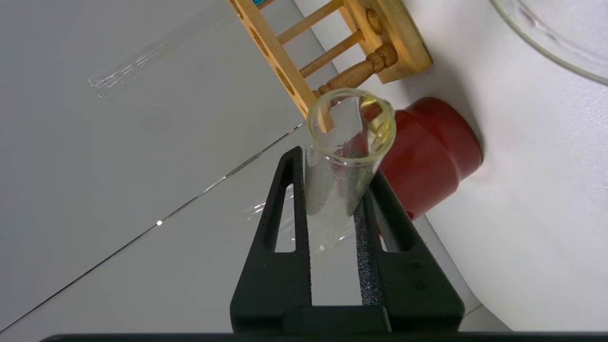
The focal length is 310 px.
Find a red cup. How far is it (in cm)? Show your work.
Position in the image: (433, 156)
Edges: (401, 110), (452, 192)
Span in the image = √((452 - 401)² + (192 - 110)²) = 97 px
Physical span ≈ 7.1 cm
Distance from the camera = focal length × physical span / span in the image = 310 × 7.1 / 97 = 22.7 cm
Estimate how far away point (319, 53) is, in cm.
40.6
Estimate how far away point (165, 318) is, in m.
0.45
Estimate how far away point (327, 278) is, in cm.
46.5
